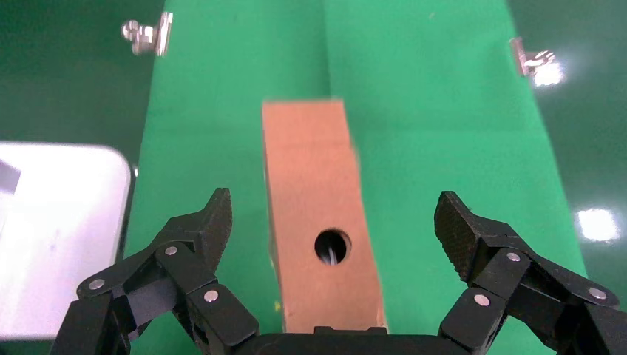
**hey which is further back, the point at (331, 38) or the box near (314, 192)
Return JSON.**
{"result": "point at (331, 38)"}

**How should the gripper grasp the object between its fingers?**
Gently, by its two long sides.

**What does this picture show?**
A black two-fingered gripper is open over a narrow brown box with a round hole in it, on a green surface.

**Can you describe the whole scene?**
A long brown box with a round hole sits on a creased green sheet, between the two open fingers of a black gripper. Shiny metal pieces are at the left and right edges of the sheet, and part of a white object with rounded corners is at the left. The darker green surface around the sheet reflects bright lights on the right.

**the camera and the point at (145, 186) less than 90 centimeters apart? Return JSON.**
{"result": true}

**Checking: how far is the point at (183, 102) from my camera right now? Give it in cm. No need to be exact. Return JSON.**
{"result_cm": 50}

